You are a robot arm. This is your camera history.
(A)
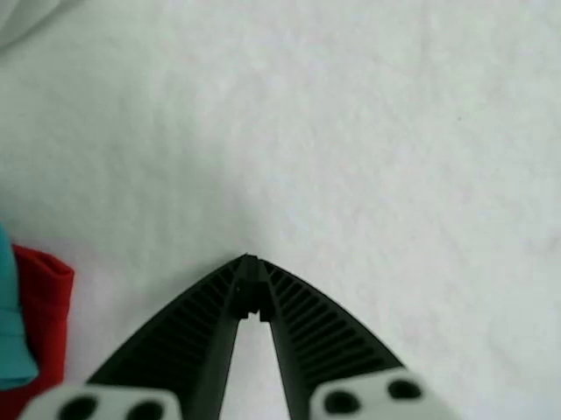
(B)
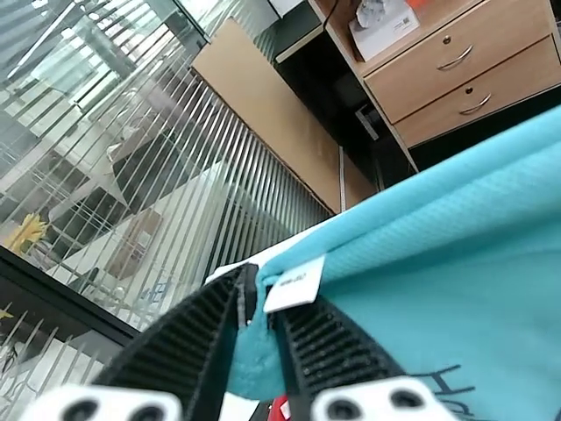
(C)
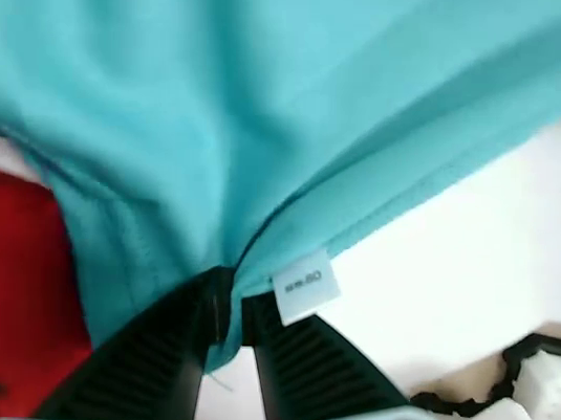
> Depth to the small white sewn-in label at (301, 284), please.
11.5 centimeters.
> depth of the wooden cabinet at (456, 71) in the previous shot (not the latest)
127.0 centimeters.
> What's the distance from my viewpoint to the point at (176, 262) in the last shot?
13.1 centimeters.
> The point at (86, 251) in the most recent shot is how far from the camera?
13.1 centimeters.
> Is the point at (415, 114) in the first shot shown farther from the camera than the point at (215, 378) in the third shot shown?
No.
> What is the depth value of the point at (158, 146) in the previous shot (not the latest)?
106.7 centimeters.
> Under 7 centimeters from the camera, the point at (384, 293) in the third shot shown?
No.
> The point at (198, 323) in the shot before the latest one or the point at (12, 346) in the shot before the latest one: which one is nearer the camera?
The point at (198, 323) in the shot before the latest one.
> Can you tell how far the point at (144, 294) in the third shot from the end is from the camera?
15.5 centimeters.
